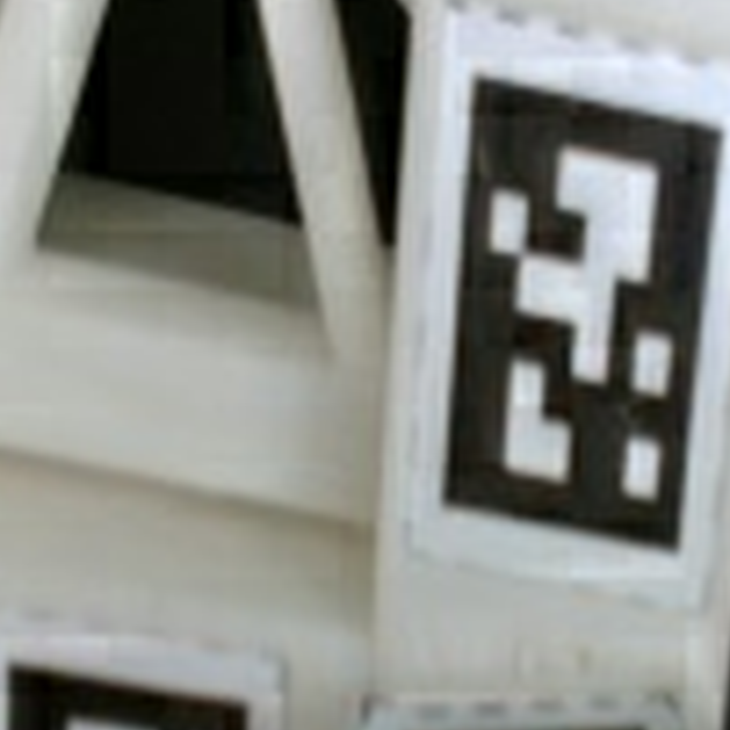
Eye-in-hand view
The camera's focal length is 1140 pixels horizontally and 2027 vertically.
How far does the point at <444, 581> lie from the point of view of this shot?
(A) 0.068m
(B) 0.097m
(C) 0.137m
B
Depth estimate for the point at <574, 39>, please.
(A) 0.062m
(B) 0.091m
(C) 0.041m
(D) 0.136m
B
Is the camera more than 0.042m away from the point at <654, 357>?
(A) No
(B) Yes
B
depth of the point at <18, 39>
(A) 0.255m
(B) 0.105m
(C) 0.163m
B
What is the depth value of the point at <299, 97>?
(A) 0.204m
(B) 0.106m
B
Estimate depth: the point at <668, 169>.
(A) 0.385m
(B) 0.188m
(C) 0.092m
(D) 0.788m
C
